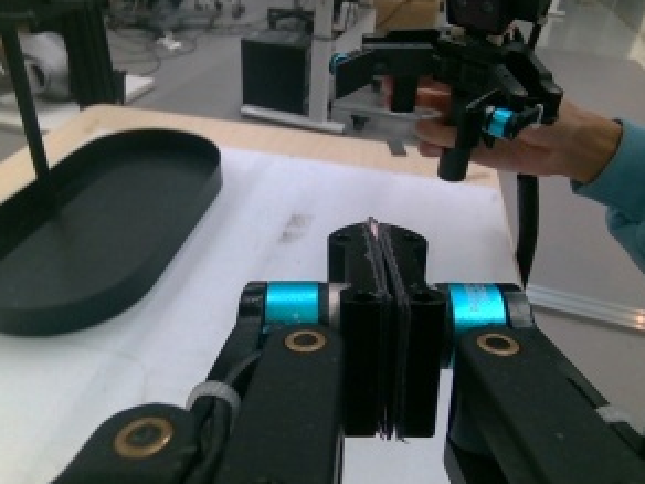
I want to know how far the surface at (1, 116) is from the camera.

Approx. 2.024 m.

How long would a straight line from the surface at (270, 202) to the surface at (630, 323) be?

Approx. 1.148 m.

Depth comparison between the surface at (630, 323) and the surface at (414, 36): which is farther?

The surface at (630, 323).

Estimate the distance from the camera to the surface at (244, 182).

Approx. 0.537 m.

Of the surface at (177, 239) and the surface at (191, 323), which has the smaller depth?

The surface at (191, 323).

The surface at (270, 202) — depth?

Approx. 0.509 m.

